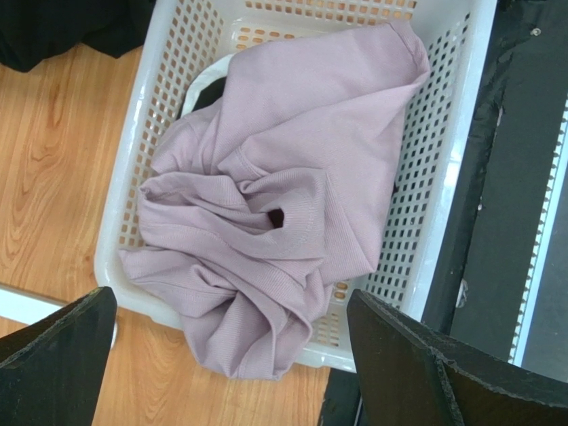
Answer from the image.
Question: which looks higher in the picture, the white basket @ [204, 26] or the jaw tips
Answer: the white basket @ [204, 26]

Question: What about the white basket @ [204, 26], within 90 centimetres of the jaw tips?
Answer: yes

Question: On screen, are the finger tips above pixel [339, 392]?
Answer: yes

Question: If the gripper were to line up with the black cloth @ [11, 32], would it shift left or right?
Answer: left

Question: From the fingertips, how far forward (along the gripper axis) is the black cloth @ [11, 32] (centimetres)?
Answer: 33.4 centimetres

